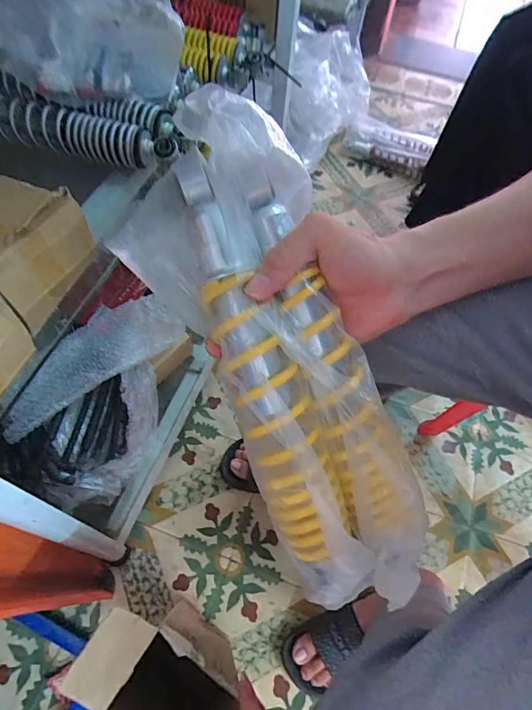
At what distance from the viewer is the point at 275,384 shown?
0.275 meters

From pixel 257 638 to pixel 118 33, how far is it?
0.806 metres

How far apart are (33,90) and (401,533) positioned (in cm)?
56.3

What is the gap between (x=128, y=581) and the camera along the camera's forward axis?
68.9cm

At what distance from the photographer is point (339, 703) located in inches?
11.22

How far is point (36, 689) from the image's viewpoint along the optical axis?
61.3 cm

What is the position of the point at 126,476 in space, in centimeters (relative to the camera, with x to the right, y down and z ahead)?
(-21.6, 18.8, 65.8)

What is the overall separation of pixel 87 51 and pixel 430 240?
15.61 inches

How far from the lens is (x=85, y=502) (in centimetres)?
61.8

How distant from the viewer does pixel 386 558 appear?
262 mm

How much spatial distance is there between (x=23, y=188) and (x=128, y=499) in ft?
1.550

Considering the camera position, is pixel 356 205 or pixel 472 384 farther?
pixel 356 205

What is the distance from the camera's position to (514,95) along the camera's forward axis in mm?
740

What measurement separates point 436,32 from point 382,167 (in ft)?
3.772

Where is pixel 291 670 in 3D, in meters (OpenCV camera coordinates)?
(0.039, 0.474, 0.639)

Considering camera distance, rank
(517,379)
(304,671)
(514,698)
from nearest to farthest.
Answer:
(514,698) → (517,379) → (304,671)

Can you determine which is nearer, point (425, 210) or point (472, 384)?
point (472, 384)

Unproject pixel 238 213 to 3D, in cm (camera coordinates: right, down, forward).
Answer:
(-1.8, -9.1, 27.2)

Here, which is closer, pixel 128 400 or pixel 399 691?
pixel 399 691

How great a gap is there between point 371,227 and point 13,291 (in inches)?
38.12

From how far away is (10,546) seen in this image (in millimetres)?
434

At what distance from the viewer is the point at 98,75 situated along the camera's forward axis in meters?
0.454

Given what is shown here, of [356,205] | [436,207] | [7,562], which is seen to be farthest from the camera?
[356,205]
